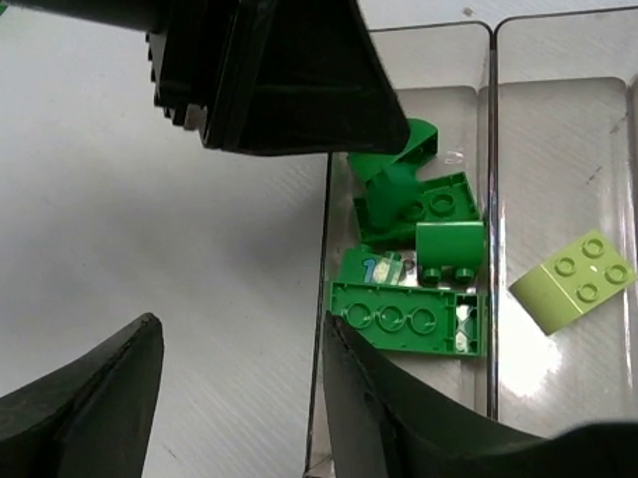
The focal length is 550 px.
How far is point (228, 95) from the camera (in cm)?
17.2
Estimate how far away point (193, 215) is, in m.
0.359
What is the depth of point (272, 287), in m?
0.334
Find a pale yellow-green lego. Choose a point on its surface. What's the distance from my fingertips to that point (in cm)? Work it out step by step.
Where the fingertips would meet: pixel (241, 327), depth ≈ 14.9 cm
Pale yellow-green lego: pixel (586, 273), depth ≈ 26.8 cm
Forward = object depth - fingertip depth = 26.8 - 14.9 = 11.9 cm
Right of the fingertips ≈ 16.5 cm
Down from the fingertips ≈ -1.3 cm
Distance = √(forward² + right² + down²) = √(11.9² + 16.5² + (-1.3)²) = 20.4 cm
